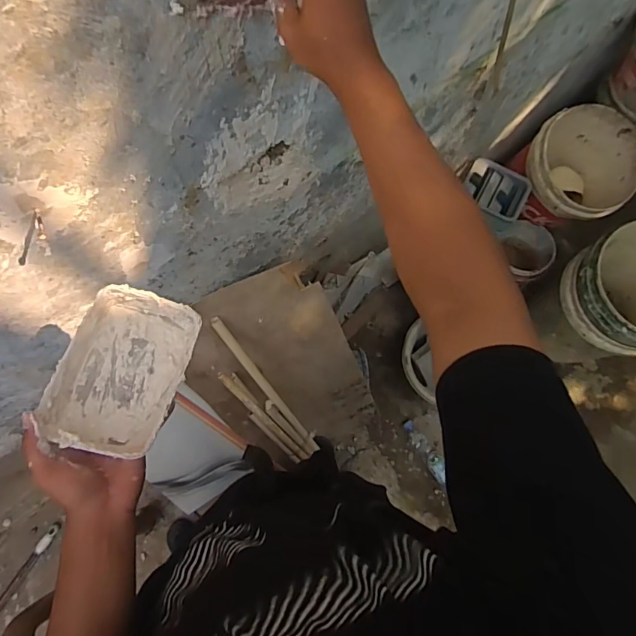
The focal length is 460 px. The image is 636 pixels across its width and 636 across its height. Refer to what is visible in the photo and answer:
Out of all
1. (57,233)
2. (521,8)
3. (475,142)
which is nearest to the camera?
(57,233)

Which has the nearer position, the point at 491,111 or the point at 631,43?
the point at 491,111

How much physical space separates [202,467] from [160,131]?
1.121 metres

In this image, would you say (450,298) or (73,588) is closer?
(450,298)

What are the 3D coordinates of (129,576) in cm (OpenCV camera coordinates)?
(-18.5, 25.3, 44.6)

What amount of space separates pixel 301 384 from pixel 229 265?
0.510 metres

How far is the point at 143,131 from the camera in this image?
513 millimetres

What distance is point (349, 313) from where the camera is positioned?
62.18 inches

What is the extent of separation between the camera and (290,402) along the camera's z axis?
1360 millimetres

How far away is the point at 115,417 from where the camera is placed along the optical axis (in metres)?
0.491

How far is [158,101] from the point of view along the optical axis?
0.495 metres

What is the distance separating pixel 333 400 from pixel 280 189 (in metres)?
0.766

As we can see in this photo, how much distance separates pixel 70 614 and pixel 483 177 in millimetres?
1373

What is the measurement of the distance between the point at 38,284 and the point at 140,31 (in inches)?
14.46

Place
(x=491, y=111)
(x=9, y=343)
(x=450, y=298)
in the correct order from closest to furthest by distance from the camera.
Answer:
(x=450, y=298)
(x=9, y=343)
(x=491, y=111)

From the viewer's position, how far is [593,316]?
118.7cm

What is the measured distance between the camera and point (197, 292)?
3.112 ft

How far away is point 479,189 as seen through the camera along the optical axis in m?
1.348

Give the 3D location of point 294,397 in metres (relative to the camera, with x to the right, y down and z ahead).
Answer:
(-0.070, 0.235, 1.351)

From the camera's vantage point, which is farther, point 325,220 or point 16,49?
point 325,220

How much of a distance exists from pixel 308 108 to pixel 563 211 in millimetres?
985

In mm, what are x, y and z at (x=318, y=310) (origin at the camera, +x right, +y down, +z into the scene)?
(1, -18, 1139)

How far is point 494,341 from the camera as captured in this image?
334 mm
